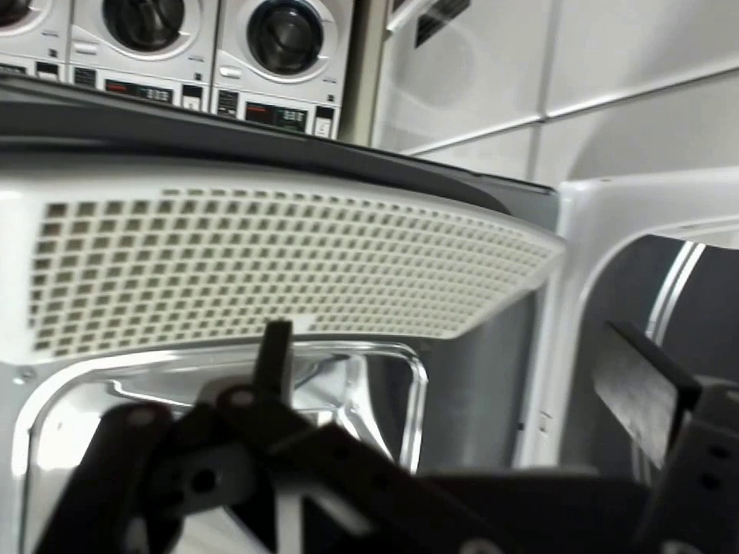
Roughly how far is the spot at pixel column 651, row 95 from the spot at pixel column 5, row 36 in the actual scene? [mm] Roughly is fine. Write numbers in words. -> two thousand nine hundred twenty millimetres
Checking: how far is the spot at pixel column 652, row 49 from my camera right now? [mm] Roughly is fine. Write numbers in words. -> four hundred fifty-five millimetres
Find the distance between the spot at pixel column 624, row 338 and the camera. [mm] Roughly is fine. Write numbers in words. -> one hundred fifty millimetres
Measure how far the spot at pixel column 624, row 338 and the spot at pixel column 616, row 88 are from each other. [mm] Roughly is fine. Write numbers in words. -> four hundred twelve millimetres
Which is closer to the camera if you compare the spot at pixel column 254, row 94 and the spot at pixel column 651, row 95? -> the spot at pixel column 651, row 95
